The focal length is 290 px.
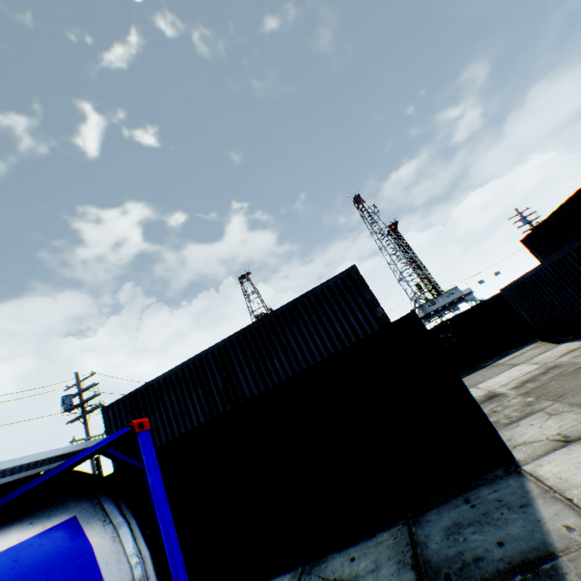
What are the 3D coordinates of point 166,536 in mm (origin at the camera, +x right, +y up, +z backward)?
(-1256, -2497, -2943)

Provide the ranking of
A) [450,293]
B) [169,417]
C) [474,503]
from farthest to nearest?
[450,293]
[169,417]
[474,503]

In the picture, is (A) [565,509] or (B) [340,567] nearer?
(A) [565,509]

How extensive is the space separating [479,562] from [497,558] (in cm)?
20

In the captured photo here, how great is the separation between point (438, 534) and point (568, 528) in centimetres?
160

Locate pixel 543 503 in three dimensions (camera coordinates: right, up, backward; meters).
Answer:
(3.20, -2.70, -3.68)

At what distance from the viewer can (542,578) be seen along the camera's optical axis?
9.02ft

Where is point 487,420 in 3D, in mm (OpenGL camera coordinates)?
(3579, -2361, -5266)

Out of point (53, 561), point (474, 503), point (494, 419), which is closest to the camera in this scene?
point (53, 561)

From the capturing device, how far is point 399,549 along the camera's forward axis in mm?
4215

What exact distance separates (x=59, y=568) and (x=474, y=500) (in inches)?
205

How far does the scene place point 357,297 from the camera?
1075 centimetres

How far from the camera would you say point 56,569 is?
2148 millimetres

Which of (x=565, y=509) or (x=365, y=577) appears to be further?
(x=365, y=577)

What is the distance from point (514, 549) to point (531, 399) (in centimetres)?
542

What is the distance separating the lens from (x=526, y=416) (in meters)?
6.51

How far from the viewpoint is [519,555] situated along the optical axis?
10.2 ft

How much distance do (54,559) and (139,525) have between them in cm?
80

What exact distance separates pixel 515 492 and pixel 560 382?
16.3 feet

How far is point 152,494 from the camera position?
9.98 ft

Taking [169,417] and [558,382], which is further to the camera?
[169,417]

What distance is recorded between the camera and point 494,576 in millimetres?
3031

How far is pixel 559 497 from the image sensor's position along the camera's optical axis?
364 centimetres
